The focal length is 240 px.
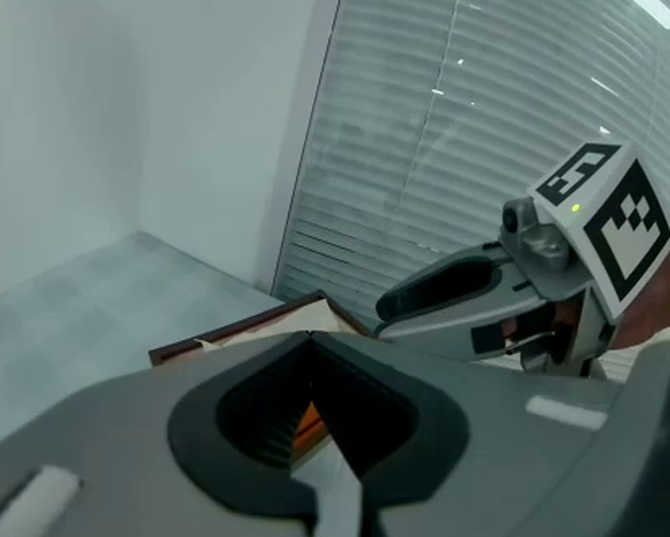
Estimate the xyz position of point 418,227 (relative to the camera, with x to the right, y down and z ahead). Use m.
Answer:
(0.124, -0.059, 0.351)

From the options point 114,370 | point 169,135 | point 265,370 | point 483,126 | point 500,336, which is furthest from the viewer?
point 169,135

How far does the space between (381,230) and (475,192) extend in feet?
0.483

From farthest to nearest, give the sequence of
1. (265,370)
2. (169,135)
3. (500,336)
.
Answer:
(169,135), (500,336), (265,370)

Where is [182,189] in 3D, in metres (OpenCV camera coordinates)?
(-0.262, -0.128, 0.360)

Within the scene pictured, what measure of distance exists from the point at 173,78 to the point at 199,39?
3.07 inches

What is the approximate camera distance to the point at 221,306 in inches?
13.81

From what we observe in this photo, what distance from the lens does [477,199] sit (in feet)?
1.031

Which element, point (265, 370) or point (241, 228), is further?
point (241, 228)

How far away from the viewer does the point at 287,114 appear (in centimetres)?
28.2

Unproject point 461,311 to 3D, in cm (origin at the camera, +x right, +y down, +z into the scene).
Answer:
(7.2, 2.7, 13.7)

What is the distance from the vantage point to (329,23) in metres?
0.216

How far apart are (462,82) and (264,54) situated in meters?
0.273

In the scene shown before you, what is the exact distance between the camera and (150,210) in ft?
1.289

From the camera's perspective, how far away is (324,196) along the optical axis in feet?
1.171

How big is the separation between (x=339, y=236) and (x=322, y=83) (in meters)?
0.228

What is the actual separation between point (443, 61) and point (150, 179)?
1.704ft

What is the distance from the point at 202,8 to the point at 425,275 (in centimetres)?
47.4

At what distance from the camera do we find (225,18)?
0.219m

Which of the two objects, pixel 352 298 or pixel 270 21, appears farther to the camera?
pixel 352 298

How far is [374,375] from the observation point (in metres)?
0.074

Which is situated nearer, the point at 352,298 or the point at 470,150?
the point at 470,150

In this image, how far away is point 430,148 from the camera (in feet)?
0.971
